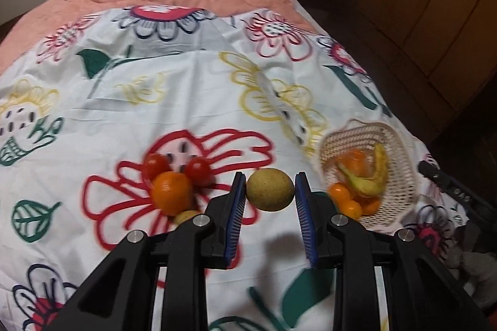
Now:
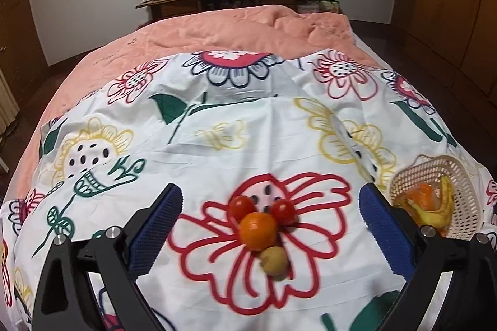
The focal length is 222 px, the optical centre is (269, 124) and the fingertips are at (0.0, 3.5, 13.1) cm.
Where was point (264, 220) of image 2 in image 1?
[178, 181]
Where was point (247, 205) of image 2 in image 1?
[161, 164]
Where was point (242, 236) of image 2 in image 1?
[155, 198]
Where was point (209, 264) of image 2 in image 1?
[125, 231]
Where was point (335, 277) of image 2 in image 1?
[259, 246]
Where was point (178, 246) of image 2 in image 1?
[92, 212]
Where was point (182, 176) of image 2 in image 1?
[98, 133]
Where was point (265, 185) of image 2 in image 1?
[181, 142]
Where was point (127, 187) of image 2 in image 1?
[44, 150]
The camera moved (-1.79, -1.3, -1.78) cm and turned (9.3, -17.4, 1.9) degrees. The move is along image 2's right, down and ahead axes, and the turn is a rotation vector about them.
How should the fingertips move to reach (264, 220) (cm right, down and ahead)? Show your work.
Match in image 1: (178, 181)
Lens distortion: too large to triangulate
Depth ≈ 19.8 cm
Right of the camera ≈ -0.4 cm
Down from the camera ≈ 9.2 cm
From the fingertips = (right, down, depth) − fingertips = (-0.4, 9.2, 19.8) − (0.0, 3.5, 13.1) = (-0.4, 5.7, 6.7) cm
Between the fingers? no
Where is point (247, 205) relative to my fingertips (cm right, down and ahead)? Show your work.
Match in image 1: (161, 164)
Lens distortion: too large to triangulate
Depth ≈ 22.1 cm
Right of the camera ≈ -2.3 cm
Down from the camera ≈ 8.5 cm
From the fingertips = (right, down, depth) − fingertips = (-2.3, 8.5, 22.1) − (0.0, 3.5, 13.1) = (-2.3, 5.0, 9.0) cm
Between the fingers? no
